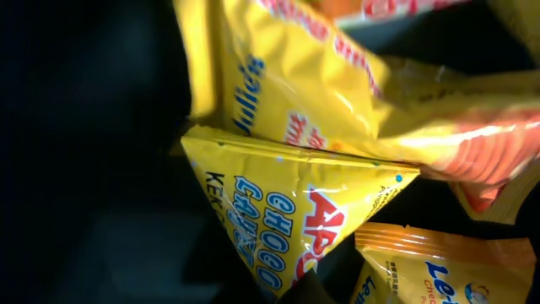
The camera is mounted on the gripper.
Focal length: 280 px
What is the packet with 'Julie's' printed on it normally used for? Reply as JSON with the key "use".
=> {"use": "holding a packaged snack"}
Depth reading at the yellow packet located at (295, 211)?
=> The photo places the yellow packet located at (295, 211) at a depth of 6.1 cm.
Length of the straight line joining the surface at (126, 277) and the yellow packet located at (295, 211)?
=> Measured point to point, the surface at (126, 277) and the yellow packet located at (295, 211) are 11.6 cm apart.
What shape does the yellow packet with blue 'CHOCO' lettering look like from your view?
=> Roughly triangular
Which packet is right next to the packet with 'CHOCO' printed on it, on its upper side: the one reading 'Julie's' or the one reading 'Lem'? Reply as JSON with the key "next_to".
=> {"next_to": "the packet reading 'Julie's'"}
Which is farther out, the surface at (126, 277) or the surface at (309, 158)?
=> Of the surface at (126, 277) and the surface at (309, 158), the more remote from the camera is the surface at (126, 277).
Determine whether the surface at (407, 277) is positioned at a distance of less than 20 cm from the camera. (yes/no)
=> Yes.
